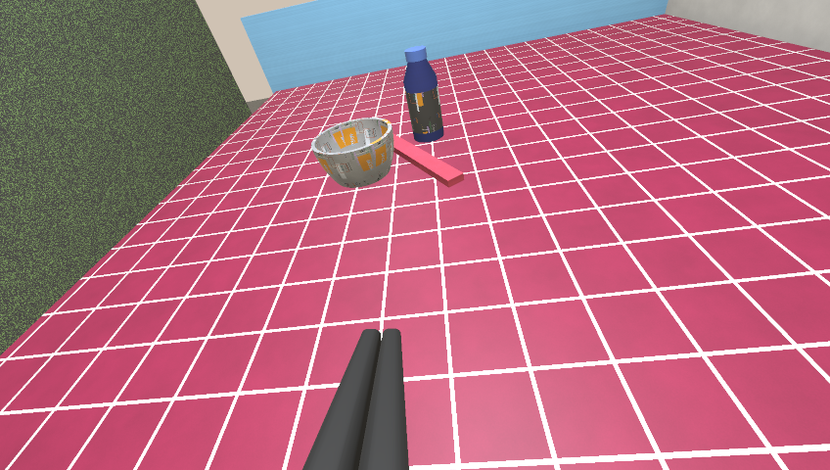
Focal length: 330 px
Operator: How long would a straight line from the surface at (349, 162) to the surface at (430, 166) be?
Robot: 10.5 cm
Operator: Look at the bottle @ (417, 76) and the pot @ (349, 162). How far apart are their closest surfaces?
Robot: 5.3 cm
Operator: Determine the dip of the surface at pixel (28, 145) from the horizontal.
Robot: 90 degrees
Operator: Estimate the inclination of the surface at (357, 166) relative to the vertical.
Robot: 11 degrees
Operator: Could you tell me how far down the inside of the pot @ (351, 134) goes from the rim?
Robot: 5.4 cm
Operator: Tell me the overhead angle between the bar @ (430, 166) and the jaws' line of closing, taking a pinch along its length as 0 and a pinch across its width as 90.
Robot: 59 degrees
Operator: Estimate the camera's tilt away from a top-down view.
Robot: 51 degrees
